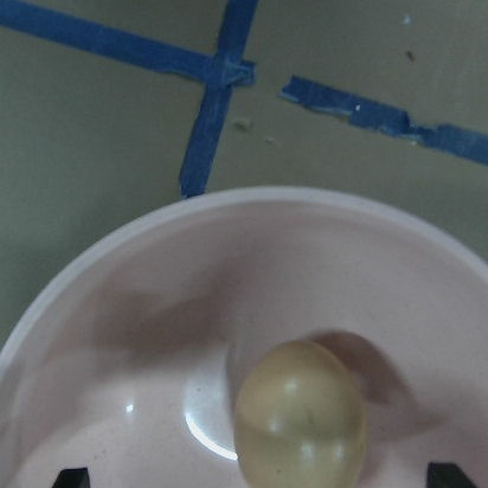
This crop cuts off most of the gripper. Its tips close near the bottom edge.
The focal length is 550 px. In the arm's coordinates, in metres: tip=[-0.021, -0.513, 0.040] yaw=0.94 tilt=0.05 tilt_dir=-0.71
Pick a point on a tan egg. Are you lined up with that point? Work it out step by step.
Tan egg: pixel (299, 425)
Where the gripper would land: (252, 468)
Gap right in the picture ≈ 0.014 m
Gap up in the picture ≈ 0.015 m
Picture right, in the arm's axes = (cos(yaw), sin(yaw)) = (cos(0.94), sin(0.94)) = (0.590, 0.808)
Picture up, in the arm's axes = (-sin(yaw), cos(yaw)) = (-0.808, 0.590)
Move = gap right × picture right + gap up × picture up = 0.014 × (0.590, 0.808) + 0.015 × (-0.808, 0.590) = (-0.004, 0.020) m
New position = tip + move = (-0.021, -0.513) + (-0.004, 0.020) = (-0.025, -0.493) m
Distance to move = √((-0.004)² + 0.020²) = 0.02040 m
Lined up (within 0.02 m)? 0.02040 ≥ 0.02, so no
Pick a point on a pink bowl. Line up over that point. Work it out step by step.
Pink bowl: pixel (65, 353)
Where the gripper would land: (252, 468)
Gap right in the picture ≈ -0.054 m
Gap up in the picture ≈ 0.037 m
Picture right, in the arm's axes = (cos(yaw), sin(yaw)) = (cos(0.94), sin(0.94)) = (0.590, 0.808)
Picture up, in the arm's axes = (-sin(yaw), cos(yaw)) = (-0.808, 0.590)
Move = gap right × picture right + gap up × picture up = -0.054 × (0.590, 0.808) + 0.037 × (-0.808, 0.590) = (-0.062, -0.022) m
New position = tip + move = (-0.021, -0.513) + (-0.062, -0.022) = (-0.083, -0.535) m
Distance to move = √((-0.062)² + (-0.022)²) = 0.066 m
Lined up before moving (within 0.02 m)? 0.066 ≥ 0.02, so no
